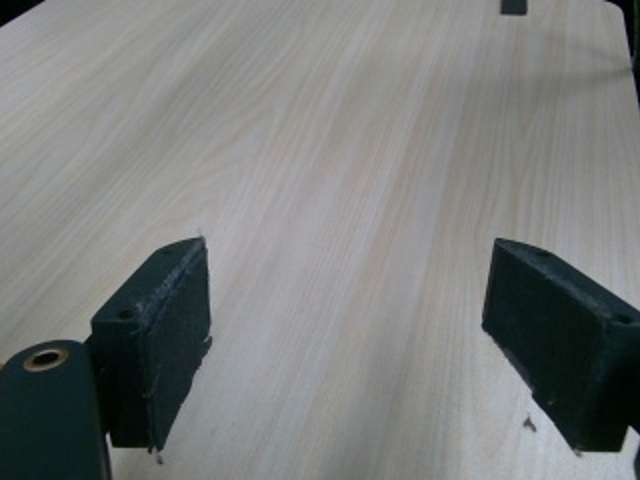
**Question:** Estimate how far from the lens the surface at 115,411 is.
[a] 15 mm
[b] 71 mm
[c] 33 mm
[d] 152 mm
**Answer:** b

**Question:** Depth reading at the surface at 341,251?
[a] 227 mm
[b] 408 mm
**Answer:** a

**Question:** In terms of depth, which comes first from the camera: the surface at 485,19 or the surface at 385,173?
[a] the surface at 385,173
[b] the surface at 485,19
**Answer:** a

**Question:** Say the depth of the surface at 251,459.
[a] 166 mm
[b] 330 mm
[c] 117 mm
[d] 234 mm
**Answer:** a

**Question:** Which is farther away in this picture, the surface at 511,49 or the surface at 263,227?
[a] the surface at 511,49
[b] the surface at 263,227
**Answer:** a

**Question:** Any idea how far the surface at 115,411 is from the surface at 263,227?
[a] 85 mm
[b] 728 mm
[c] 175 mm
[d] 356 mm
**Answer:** c

